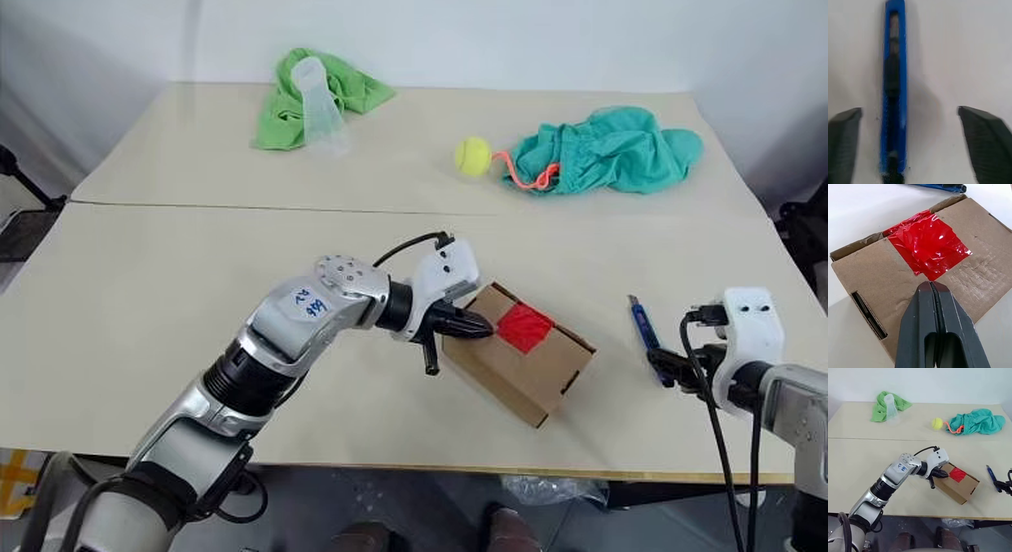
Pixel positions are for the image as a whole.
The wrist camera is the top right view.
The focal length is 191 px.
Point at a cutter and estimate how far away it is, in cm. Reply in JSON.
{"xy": [894, 88], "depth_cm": 10.6}
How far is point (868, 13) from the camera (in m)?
0.135
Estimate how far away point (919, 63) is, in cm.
12.8
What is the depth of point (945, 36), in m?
0.132
